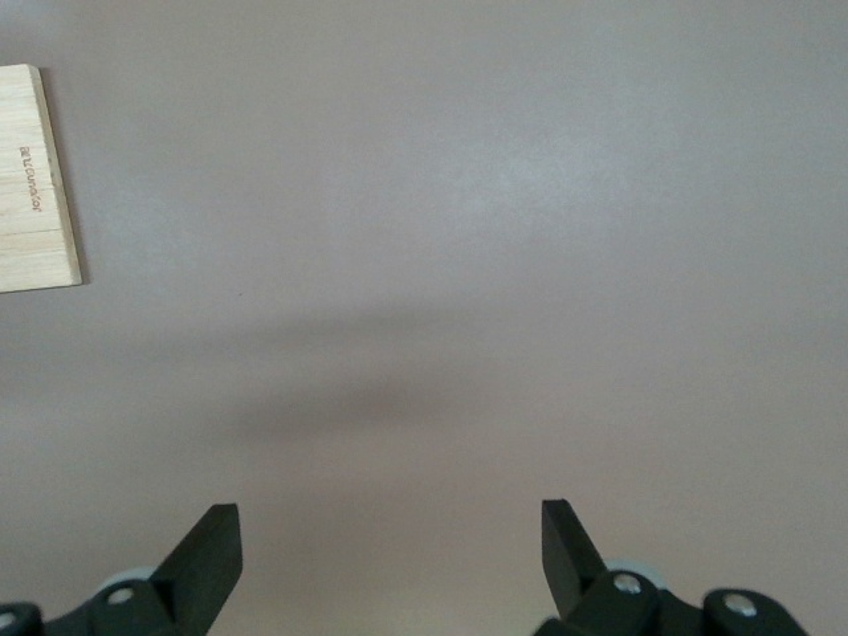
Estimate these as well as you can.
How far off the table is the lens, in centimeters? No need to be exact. 57
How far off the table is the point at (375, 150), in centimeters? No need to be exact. 0
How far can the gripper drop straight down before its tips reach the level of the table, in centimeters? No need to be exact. 42
